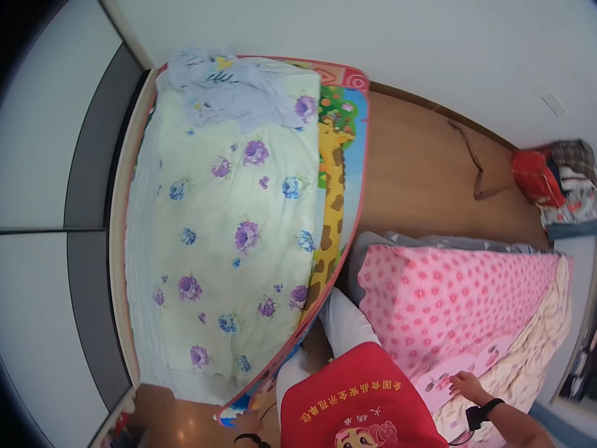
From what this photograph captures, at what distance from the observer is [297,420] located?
0.38m

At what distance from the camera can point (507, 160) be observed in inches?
47.36

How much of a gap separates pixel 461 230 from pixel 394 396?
1.20 metres

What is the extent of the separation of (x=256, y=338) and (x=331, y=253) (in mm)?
514

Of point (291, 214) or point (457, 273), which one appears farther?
point (291, 214)

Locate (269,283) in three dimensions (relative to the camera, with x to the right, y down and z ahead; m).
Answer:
(-0.130, 0.257, 0.981)

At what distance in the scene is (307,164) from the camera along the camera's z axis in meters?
0.99

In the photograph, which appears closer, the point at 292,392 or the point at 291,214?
the point at 292,392

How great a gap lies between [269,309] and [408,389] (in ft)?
2.25

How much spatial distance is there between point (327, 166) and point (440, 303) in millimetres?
763

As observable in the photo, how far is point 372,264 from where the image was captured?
0.73 meters

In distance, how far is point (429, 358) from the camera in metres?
0.55

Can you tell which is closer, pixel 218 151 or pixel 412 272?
pixel 412 272

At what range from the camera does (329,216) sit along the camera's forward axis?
1008 millimetres

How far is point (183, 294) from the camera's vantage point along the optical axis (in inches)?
37.10

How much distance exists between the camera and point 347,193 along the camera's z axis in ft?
3.31

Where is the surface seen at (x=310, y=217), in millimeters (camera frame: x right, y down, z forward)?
(53, -30, 989)

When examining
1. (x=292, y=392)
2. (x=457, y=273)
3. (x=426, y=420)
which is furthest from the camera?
(x=457, y=273)

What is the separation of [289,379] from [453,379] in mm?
493

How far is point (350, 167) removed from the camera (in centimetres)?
102.6

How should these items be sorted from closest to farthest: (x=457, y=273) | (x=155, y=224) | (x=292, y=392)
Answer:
(x=292, y=392), (x=457, y=273), (x=155, y=224)

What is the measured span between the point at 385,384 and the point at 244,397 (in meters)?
0.50

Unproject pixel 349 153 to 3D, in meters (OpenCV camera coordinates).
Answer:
(0.231, -0.335, 1.033)
